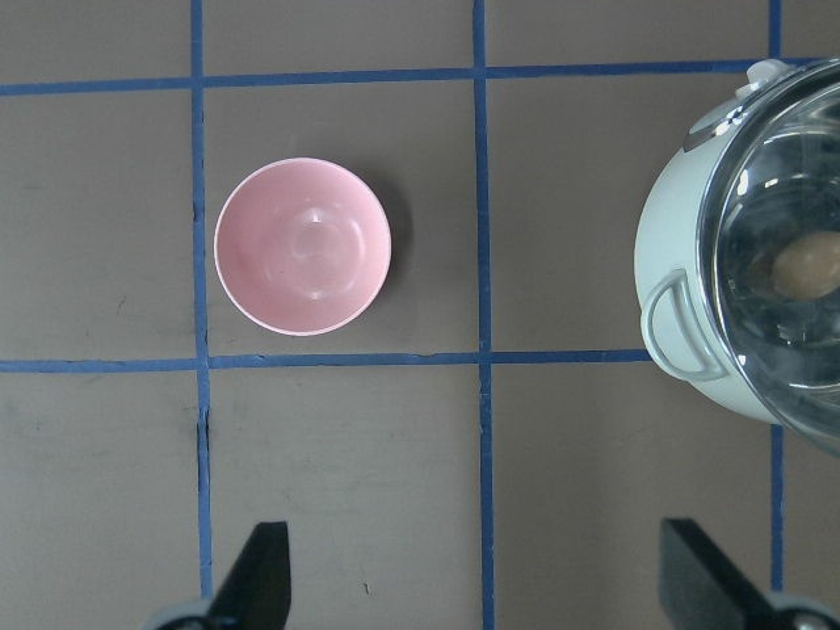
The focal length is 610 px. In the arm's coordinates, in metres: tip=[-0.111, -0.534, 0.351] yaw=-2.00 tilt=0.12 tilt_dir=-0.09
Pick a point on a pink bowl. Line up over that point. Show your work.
Pink bowl: at (302, 243)
Going straight down, the gripper lands at: (455, 386)
Error right in the image ≈ -0.126 m
Error up in the image ≈ 0.122 m
Image right, in the arm's axes = (cos(yaw), sin(yaw)) = (cos(-2.00), sin(-2.00)) = (-0.416, -0.909)
Image up, in the arm's axes = (-sin(yaw), cos(yaw)) = (0.909, -0.416)
Move = error right × image right + error up × image up = -0.126 × (-0.416, -0.909) + 0.122 × (0.909, -0.416) = (0.163, 0.064) m
Goal = tip + move = (-0.111, -0.534) + (0.163, 0.064) = (0.052, -0.470) m
Distance to move = √(0.163² + 0.064²) = 0.175 m
Lined up before moving (within 0.02 m)? 0.175 ≥ 0.02, so no
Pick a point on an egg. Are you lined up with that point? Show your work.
Egg: at (806, 268)
Going straight down, the gripper lands at: (455, 386)
Error right in the image ≈ 0.259 m
Error up in the image ≈ 0.092 m
Image right, in the arm's axes = (cos(yaw), sin(yaw)) = (cos(-2.00), sin(-2.00)) = (-0.416, -0.909)
Image up, in the arm's axes = (-sin(yaw), cos(yaw)) = (0.909, -0.416)
Move = error right × image right + error up × image up = 0.259 × (-0.416, -0.909) + 0.092 × (0.909, -0.416) = (-0.024, -0.274) m
Goal = tip + move = (-0.111, -0.534) + (-0.024, -0.274) = (-0.135, -0.808) m
Distance to move = √((-0.024)² + (-0.274)²) = 0.275 m
Lined up (within 0.02 m)? 0.275 ≥ 0.02, so no
